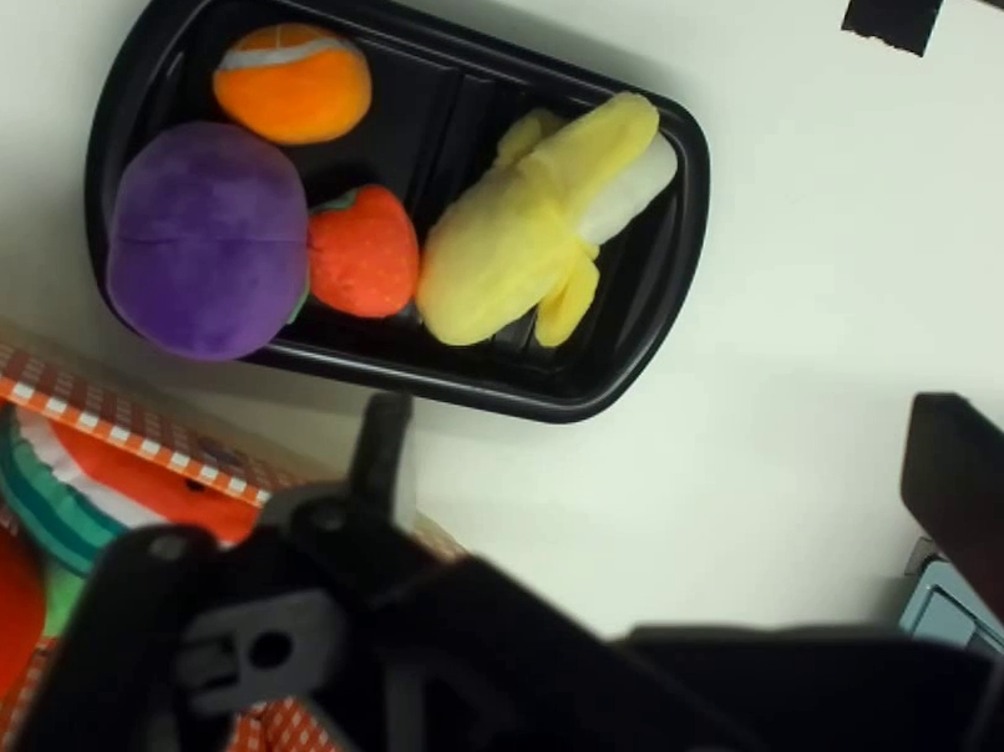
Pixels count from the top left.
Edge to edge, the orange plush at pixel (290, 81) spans fifty-seven millimetres.
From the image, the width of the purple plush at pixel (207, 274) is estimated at sixty-six millimetres.
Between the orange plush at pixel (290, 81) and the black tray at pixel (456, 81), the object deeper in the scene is the black tray.
